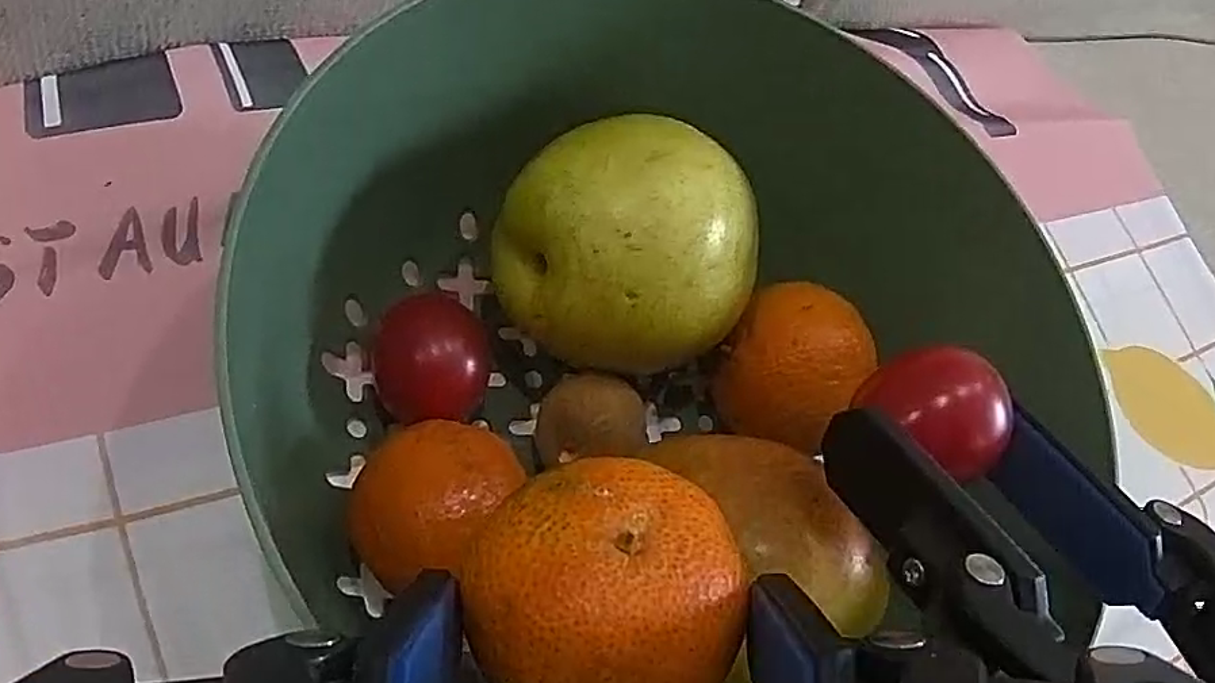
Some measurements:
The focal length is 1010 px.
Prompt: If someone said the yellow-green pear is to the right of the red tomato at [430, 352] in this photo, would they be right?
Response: Yes

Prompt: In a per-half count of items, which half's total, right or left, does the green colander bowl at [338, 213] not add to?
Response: Right

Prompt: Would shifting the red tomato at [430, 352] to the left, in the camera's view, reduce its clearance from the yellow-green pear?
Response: No

